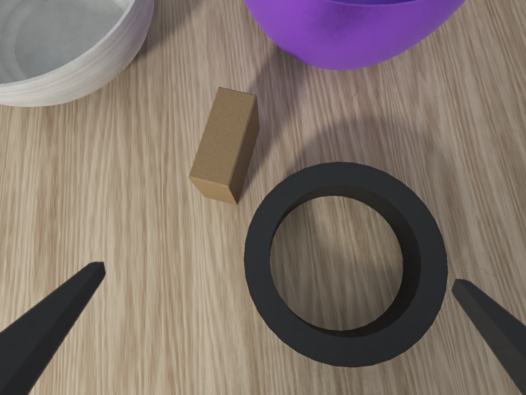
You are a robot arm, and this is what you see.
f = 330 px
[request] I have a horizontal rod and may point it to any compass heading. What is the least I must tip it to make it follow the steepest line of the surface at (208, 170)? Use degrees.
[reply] about 0 deg
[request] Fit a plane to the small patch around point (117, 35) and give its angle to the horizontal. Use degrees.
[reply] about 89 deg
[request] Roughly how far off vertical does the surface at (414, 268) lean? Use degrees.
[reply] about 0 deg
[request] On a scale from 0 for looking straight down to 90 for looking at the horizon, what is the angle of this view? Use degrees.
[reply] about 14 deg
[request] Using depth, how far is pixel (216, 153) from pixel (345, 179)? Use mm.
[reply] about 70 mm
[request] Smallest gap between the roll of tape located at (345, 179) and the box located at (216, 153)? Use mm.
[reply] about 15 mm
